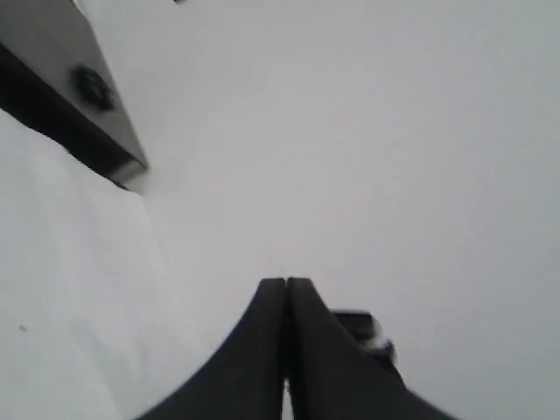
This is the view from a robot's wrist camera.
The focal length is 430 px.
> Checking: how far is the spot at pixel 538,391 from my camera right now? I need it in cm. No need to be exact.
The spot at pixel 538,391 sits about 69 cm away.
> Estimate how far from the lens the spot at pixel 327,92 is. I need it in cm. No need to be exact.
97 cm.
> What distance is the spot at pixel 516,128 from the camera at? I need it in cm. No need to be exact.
Depth: 81 cm.
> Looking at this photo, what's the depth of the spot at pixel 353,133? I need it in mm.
Roughly 932 mm.
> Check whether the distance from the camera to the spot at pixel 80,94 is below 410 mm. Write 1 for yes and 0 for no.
0
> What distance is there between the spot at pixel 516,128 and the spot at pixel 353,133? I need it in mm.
Just about 308 mm.
